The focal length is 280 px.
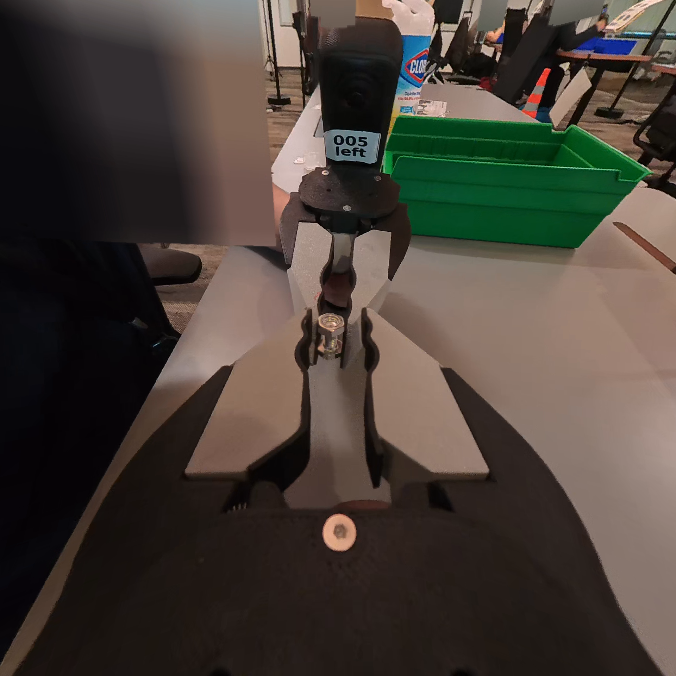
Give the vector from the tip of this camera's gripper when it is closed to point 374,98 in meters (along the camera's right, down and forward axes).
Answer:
(0.022, -0.125, 0.013)

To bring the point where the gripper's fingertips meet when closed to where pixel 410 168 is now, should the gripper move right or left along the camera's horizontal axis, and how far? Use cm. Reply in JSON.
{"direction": "right", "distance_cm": 8.6}

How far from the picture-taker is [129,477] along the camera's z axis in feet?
0.202

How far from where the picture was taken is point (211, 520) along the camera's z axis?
0.051 metres

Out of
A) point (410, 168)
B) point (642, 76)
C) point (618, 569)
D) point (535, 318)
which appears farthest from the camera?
point (642, 76)

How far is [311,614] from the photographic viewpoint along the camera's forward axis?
0.041 m

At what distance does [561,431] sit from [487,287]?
0.580 ft

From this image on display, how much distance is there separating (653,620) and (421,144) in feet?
1.931

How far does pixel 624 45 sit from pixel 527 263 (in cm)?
469.1

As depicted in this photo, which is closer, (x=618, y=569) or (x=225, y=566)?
(x=225, y=566)

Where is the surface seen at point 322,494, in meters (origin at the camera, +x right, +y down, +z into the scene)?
(-0.010, 0.103, 0.188)

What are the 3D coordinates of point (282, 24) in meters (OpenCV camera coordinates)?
(-0.964, -5.478, 4.961)

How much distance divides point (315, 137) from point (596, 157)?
0.601m

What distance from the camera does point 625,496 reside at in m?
0.191

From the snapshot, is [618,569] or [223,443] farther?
[618,569]

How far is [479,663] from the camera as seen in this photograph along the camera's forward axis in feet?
0.122

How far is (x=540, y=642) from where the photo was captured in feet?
0.127

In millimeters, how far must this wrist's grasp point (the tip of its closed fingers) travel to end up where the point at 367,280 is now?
39

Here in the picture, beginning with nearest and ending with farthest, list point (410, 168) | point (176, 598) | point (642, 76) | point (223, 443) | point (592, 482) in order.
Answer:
point (176, 598), point (223, 443), point (592, 482), point (410, 168), point (642, 76)

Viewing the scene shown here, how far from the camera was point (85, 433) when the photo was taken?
24.2 cm

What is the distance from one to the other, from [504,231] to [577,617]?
440 millimetres

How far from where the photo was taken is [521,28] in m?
3.134

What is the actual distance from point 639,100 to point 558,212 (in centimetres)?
713.9

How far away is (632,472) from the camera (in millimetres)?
201

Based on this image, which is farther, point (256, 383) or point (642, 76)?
point (642, 76)

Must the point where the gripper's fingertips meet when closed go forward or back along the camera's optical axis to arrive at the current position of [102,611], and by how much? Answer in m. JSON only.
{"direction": "back", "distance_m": 0.109}

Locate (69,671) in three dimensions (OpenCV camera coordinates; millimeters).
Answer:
(-34, 43, 36)
